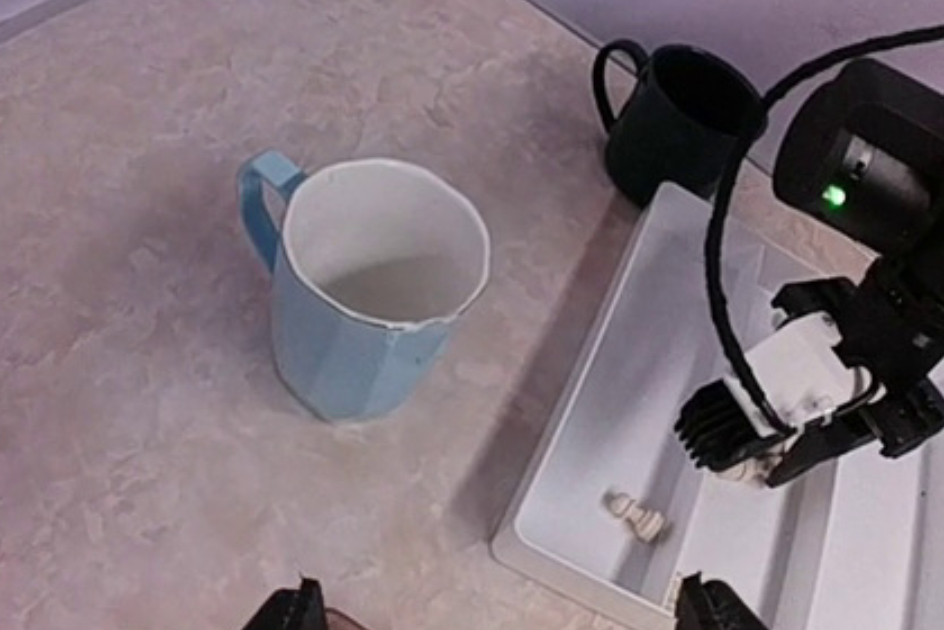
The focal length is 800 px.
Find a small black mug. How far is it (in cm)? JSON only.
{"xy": [691, 124], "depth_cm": 47.1}
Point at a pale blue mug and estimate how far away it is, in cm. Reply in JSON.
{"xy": [376, 259], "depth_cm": 36.0}
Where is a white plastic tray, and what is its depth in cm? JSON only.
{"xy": [843, 559], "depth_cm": 40.3}
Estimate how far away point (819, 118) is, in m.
0.303
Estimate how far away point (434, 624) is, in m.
0.322
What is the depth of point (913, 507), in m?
0.439
